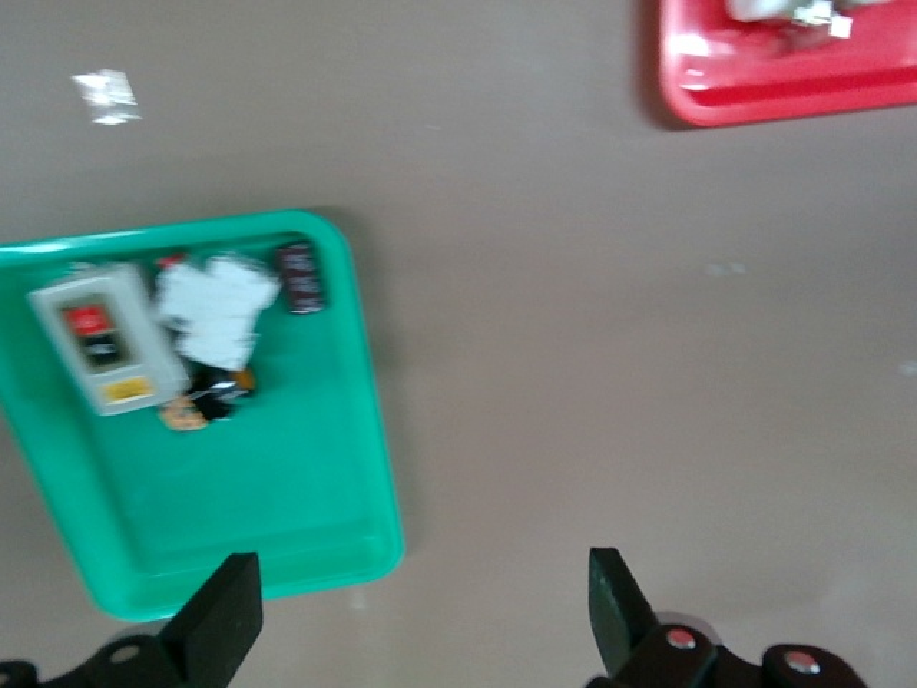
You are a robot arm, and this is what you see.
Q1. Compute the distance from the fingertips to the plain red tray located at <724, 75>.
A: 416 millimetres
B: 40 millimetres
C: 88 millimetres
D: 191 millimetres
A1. A

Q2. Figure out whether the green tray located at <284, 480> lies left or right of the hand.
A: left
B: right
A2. A

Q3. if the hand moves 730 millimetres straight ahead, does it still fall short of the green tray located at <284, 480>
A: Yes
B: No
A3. B

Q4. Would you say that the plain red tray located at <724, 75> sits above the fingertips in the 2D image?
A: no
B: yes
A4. B

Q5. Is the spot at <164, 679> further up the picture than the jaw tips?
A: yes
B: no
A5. B

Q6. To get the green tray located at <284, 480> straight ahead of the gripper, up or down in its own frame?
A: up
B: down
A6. B

